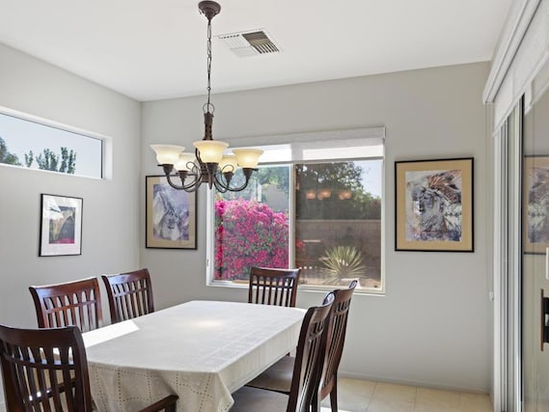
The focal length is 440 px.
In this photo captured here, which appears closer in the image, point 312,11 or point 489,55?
point 312,11

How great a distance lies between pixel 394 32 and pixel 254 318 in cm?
212

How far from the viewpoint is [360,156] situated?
3913 millimetres

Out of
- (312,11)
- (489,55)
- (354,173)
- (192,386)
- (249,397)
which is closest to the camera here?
(192,386)

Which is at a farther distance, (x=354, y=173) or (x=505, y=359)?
(x=354, y=173)

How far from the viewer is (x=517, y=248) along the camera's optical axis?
8.33 ft

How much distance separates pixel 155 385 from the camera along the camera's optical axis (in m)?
1.79

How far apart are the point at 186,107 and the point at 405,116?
7.19ft

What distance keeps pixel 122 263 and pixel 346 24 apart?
311 cm

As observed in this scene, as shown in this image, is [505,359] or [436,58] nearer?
[505,359]

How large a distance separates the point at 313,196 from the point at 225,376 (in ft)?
8.19

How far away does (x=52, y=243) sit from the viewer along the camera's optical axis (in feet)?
11.9

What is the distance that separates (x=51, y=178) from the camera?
3.64m

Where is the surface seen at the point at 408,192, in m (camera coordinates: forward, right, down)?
(3.65, 1.12, -0.11)

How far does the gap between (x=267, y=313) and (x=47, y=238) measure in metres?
1.96

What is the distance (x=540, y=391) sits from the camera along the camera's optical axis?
1.92 meters

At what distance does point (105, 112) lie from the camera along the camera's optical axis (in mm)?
4246

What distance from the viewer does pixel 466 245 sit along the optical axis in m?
3.48

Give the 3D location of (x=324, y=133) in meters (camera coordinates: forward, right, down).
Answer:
(3.93, 0.45, -0.65)

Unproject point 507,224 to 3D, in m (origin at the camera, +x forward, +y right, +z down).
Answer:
(2.87, 1.53, 0.12)

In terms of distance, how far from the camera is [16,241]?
333 centimetres

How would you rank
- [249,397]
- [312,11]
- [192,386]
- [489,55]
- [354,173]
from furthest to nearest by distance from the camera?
[354,173] → [489,55] → [312,11] → [249,397] → [192,386]

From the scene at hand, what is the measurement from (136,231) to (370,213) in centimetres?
243
